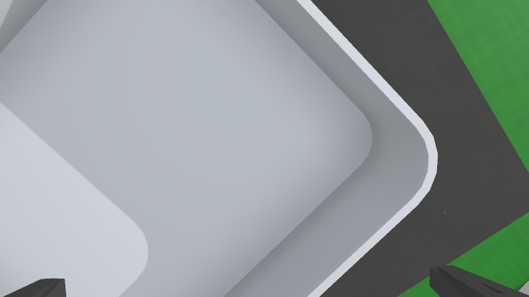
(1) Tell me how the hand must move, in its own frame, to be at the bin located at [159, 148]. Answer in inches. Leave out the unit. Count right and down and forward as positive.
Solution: [-2.2, -0.5, 6.7]
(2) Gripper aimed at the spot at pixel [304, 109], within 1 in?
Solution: no
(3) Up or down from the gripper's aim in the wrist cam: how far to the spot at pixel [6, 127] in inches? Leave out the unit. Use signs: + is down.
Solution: -1.1
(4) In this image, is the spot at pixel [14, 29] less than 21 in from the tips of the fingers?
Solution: yes
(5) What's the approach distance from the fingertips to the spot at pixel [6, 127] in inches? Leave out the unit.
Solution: 6.7
